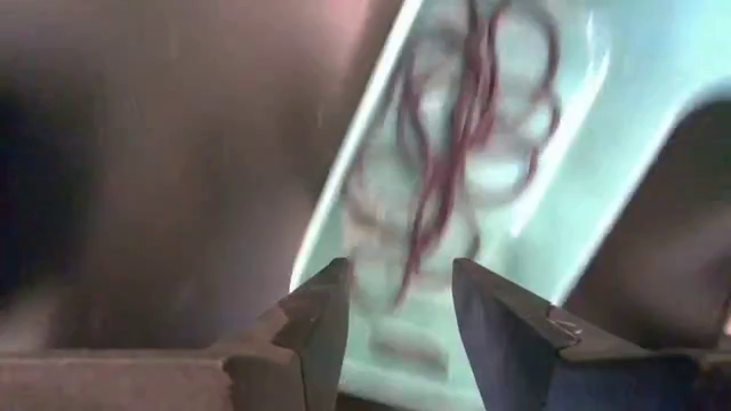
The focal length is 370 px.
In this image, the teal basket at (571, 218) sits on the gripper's right.
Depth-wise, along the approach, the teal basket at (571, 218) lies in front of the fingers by 0.056 meters.
